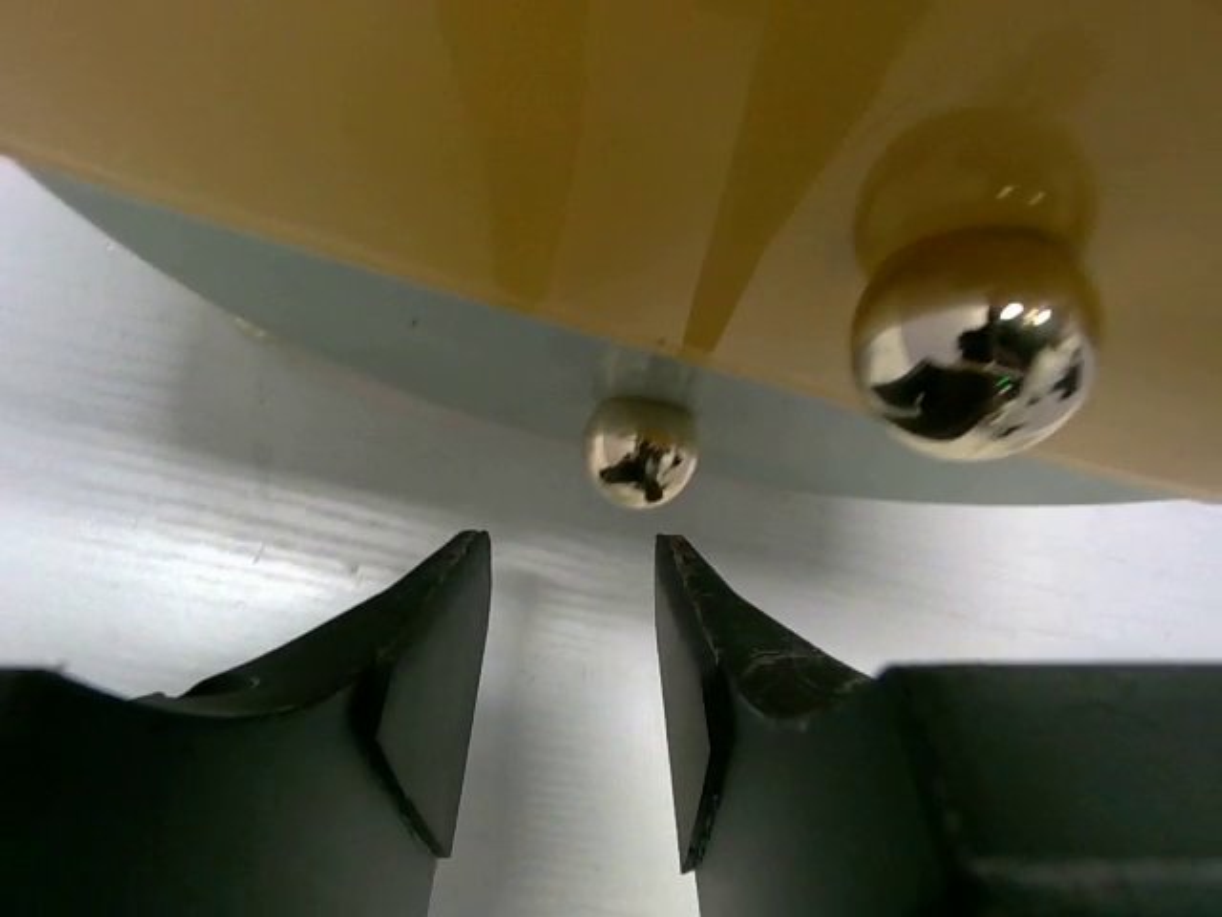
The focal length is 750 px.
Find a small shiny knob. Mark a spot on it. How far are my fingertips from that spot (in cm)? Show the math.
Where the fingertips would meet: at (569, 550), depth: about 14.9 cm
Small shiny knob: at (642, 449), depth: about 14.1 cm
Forward = object depth - fingertip depth = 14.1 - 14.9 = -0.8 cm
Right of the fingertips: about 1.4 cm
Down from the fingertips: about -2.0 cm
Total distance = sqrt(forward^2 + right^2 + down^2) = sqrt((-0.8)^2 + 1.4^2 + (-2.0)^2) = 2.6 cm
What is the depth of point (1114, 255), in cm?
7.9
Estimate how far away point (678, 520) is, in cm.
21.3
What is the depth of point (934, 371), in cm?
7.5
